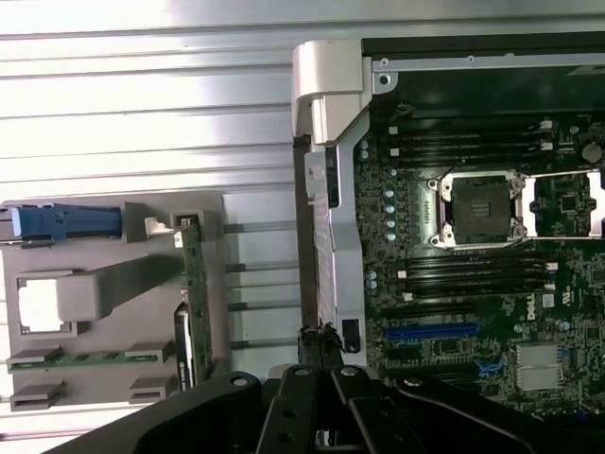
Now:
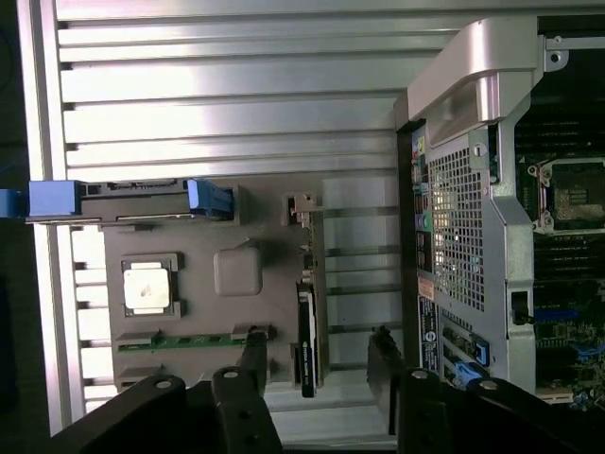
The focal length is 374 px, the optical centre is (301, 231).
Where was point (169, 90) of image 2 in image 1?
[68, 106]
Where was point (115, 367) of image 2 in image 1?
[16, 384]
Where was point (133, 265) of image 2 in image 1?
[29, 282]
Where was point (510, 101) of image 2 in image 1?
[338, 124]
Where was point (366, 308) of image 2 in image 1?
[273, 323]
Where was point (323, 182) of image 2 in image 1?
[224, 197]
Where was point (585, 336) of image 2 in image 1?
[490, 351]
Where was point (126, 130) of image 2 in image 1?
[25, 146]
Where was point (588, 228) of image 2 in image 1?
[491, 242]
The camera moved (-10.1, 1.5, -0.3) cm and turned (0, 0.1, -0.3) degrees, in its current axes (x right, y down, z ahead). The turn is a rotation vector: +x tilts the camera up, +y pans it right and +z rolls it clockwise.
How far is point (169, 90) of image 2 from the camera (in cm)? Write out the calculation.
Same point in image 1: (68, 106)
Lens distortion: small
Corrected for the turn = (68, 106) rotated by (0, -0.1, 0.3) degrees = (68, 105)
Disparity in x = 68 - 169 = -101 px
Pixels from centre = 68 - 301 = -233 px
Depth = (focal length × move right - pixels from centre × move ahead) / disparity = (374 × (-10.1) - (-233) × (-0.3)) / (-101) = (-3777.4 - 69.9) / (-101) = -3847.3 / (-101) = 38.1 cm
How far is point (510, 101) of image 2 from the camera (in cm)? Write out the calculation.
Same point in image 1: (338, 124)
Lens distortion: small
Corrected for the turn = (338, 124) rotated by (0, -0.1, 0.3) degrees = (338, 124)
Disparity in x = 338 - 510 = -172 px
Pixels from centre = 338 - 301 = 37 px
Depth = (focal length × move right - pixels from centre × move ahead) / disparity = (374 × (-10.1) - 37 × (-0.3)) / (-172) = (-3777.4 - (-11.1)) / (-172) = -3766.3 / (-172) = 21.9 cm
